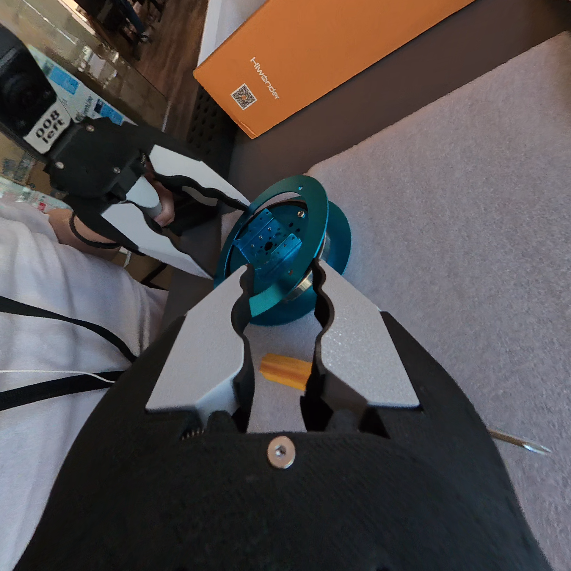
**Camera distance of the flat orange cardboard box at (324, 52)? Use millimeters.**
210mm.

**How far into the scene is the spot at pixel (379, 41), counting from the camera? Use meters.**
0.204m.

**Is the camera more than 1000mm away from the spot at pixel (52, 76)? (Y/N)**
Y.

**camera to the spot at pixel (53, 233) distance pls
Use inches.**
12.7in.

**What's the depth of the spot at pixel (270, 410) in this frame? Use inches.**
6.9in.

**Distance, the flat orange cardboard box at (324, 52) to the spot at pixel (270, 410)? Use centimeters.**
30.1cm.

